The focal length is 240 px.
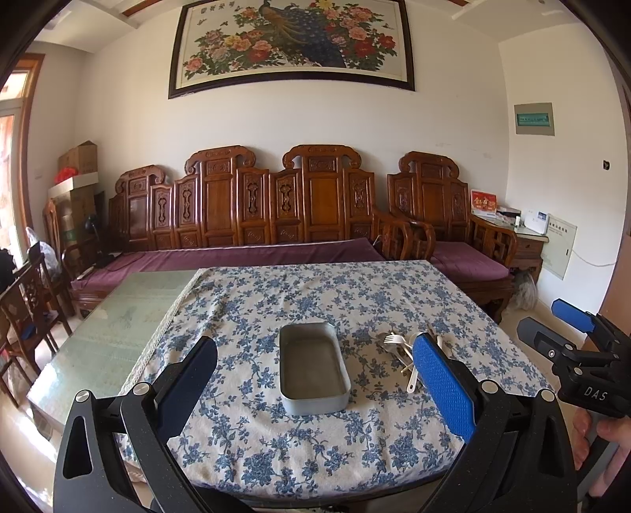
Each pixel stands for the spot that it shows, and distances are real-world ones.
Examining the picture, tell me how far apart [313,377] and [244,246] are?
1243 millimetres

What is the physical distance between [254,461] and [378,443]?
202 mm

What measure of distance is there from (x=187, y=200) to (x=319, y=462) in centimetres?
170.3

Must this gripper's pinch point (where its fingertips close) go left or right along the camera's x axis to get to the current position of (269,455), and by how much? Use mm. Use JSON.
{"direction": "left", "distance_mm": 73}

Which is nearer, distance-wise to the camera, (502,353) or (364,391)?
(364,391)

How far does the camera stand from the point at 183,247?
5.073 feet

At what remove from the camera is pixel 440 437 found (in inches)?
11.99

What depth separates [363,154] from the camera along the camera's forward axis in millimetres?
1537

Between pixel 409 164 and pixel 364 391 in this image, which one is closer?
pixel 364 391

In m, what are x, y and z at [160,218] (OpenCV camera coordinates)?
(-1.138, -0.370, 1.501)

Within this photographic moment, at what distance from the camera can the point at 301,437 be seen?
13.14 inches

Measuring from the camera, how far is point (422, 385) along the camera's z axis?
16.71 inches

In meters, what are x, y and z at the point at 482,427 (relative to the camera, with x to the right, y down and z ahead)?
(0.050, 0.048, 0.048)

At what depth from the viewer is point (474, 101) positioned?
4.424ft

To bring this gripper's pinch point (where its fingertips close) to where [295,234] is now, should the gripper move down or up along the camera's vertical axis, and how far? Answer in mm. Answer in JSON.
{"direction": "up", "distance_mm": 256}

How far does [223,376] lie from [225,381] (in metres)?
0.016

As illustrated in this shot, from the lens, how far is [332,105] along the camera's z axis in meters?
1.387

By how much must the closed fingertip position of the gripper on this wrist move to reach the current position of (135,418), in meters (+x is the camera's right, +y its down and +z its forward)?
(-0.057, 0.013, -0.081)

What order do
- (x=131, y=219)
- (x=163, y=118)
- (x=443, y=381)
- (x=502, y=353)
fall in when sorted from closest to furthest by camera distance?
(x=443, y=381), (x=502, y=353), (x=163, y=118), (x=131, y=219)

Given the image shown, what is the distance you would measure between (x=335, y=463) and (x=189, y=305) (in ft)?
2.046

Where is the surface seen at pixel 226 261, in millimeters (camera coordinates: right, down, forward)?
(-503, -43, 1315)

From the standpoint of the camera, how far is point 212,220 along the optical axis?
1.535 metres

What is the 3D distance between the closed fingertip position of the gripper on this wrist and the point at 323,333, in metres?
0.441

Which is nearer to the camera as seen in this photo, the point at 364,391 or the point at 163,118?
the point at 364,391

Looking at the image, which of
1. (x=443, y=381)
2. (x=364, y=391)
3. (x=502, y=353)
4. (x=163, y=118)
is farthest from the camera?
(x=163, y=118)

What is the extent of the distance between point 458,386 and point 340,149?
5.400 ft

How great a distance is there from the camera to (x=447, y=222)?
5.311 ft
